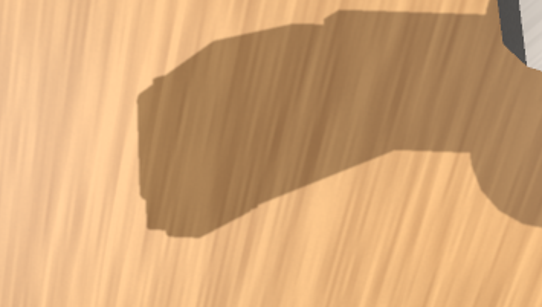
Give me the depth of the spot at [304, 48].
Answer:
around 15.3 cm
Not the pixel distance, the real one: how far is the spot at [277, 245] from the spot at [354, 80]?
Answer:
around 3.7 cm
please estimate depth for the spot at [277, 245]
Answer:
around 16.7 cm
Can you tell how far the spot at [354, 80] is from the camera?
Answer:
around 15.5 cm
Estimate how far from the lens the spot at [435, 165] is.
Answer:
around 16.1 cm
If I'm looking through this camera, how far away is the spot at [199, 164]?
Answer:
around 16.2 cm
